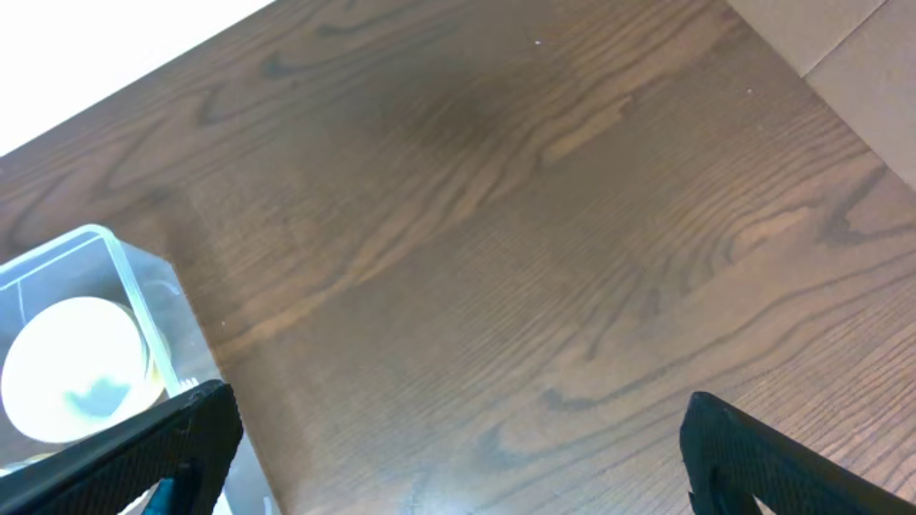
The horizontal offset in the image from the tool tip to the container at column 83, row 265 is 327 millimeters to the left.
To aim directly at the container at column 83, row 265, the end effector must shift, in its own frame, down.
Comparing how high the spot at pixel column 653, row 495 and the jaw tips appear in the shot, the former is lower.
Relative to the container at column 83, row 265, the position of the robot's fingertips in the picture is lower.
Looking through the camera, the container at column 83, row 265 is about 404 millimeters away.
